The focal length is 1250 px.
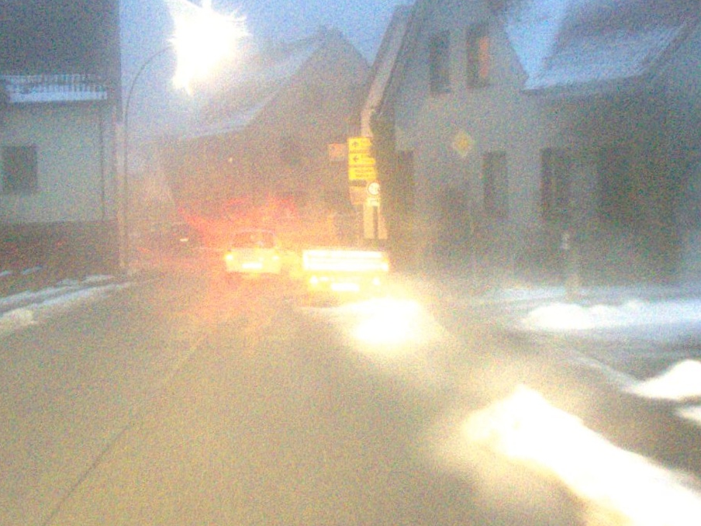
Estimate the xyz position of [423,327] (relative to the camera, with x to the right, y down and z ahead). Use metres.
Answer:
(0.96, 0.81, 16.80)

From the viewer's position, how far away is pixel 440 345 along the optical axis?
54.2ft

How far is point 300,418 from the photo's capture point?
1019 cm

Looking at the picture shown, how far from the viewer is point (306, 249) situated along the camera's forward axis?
2462 centimetres

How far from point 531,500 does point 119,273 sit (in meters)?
28.4

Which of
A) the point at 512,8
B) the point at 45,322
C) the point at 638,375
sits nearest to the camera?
the point at 638,375

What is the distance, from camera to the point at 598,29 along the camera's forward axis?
27.5m

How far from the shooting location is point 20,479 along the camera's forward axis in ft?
24.8

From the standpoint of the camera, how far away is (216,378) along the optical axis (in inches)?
492

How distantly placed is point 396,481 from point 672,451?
216cm

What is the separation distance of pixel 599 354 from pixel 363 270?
10759mm

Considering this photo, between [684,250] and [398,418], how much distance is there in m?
15.7

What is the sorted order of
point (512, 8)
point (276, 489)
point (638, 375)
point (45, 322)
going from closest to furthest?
1. point (276, 489)
2. point (638, 375)
3. point (45, 322)
4. point (512, 8)

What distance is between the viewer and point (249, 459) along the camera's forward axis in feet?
27.2

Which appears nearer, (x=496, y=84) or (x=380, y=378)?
(x=380, y=378)

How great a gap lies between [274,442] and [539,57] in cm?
2074

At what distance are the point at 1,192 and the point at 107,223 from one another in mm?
3051

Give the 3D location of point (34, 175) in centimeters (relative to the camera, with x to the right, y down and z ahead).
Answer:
(-880, -230, 3437)

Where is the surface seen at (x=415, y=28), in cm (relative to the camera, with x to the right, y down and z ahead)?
(171, -592, 3321)

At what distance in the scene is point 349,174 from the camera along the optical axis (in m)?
48.0

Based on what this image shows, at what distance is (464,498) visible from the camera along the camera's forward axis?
7232 mm

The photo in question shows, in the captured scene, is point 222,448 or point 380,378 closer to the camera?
point 222,448
